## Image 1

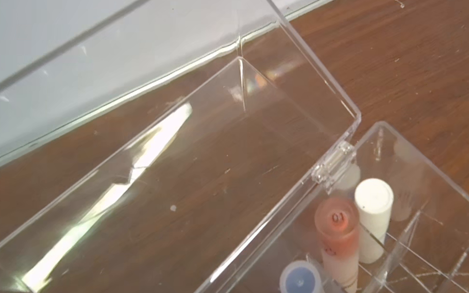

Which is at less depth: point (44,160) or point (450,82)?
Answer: Point (450,82) is nearer the lens.
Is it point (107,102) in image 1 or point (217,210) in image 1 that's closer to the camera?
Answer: Pretty sure it's point (217,210) in image 1.
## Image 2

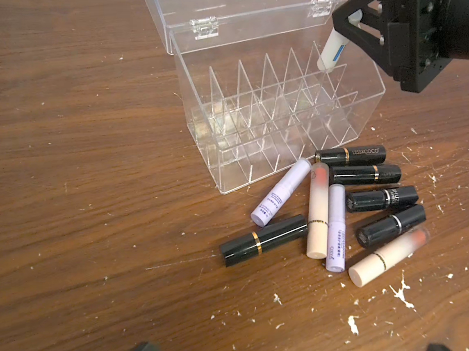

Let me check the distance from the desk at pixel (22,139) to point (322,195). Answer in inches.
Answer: 11.4 in
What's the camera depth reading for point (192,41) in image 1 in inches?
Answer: Around 15.7 in.
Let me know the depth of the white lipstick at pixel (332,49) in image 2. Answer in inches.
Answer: 10.7 in.
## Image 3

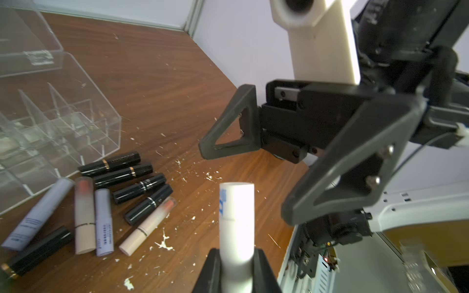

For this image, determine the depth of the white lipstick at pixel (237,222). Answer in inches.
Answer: The white lipstick at pixel (237,222) sits about 3.2 in away.
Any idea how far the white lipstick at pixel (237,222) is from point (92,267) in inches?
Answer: roughly 9.1 in
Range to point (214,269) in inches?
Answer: About 2.9 in.
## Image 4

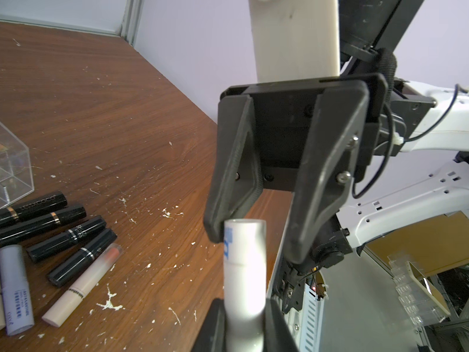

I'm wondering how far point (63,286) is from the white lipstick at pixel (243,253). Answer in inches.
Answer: Straight line: 10.2 in.
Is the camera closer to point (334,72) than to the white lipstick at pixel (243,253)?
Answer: nope
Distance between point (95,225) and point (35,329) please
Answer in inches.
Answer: Around 4.2 in, point to point.
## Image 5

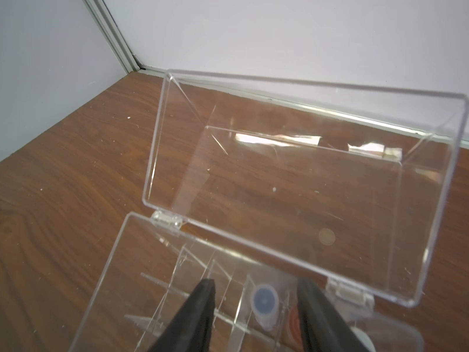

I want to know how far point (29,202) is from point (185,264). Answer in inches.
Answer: Around 11.6 in.
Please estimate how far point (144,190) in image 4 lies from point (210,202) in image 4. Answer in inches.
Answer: ~12.1 in
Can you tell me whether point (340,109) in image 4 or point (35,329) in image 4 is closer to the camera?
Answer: Closer: point (340,109) in image 4
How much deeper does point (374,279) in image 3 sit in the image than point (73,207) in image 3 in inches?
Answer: Around 9.9 in, I think.
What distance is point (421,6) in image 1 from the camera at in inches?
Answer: Around 13.0 in.
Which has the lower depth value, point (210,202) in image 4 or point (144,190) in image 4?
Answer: point (210,202) in image 4
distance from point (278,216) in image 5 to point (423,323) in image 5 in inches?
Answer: 5.9 in or so.
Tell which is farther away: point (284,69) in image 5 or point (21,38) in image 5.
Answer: Point (21,38) in image 5 is farther.
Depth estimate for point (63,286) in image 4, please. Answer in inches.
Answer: Depth: 8.8 in.
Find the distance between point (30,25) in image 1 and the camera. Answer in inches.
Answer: 13.6 in.
